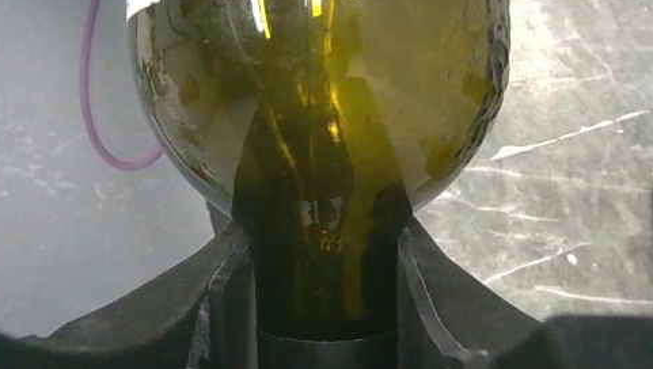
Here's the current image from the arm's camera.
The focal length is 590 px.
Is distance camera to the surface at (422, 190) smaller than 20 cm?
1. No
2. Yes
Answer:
2.
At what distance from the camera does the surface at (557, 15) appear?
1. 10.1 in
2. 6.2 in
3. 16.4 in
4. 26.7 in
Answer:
3.
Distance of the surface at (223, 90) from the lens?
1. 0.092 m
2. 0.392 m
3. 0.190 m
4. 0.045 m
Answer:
1.
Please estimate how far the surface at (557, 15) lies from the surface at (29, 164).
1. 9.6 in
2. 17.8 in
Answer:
2.
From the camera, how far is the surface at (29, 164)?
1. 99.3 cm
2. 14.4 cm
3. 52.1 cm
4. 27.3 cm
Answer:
3.
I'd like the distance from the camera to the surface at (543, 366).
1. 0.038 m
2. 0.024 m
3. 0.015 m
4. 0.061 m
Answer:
1.
